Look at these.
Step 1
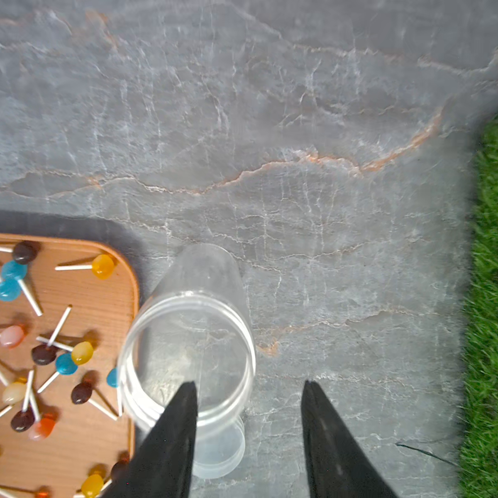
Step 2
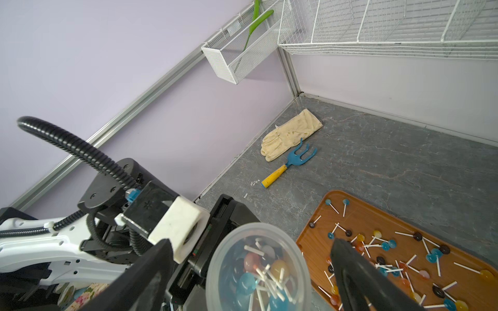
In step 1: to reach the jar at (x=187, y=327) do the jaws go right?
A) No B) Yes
A
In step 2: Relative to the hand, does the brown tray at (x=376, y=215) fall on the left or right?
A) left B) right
B
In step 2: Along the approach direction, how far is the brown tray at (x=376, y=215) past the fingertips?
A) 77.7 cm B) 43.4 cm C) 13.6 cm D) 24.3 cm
D
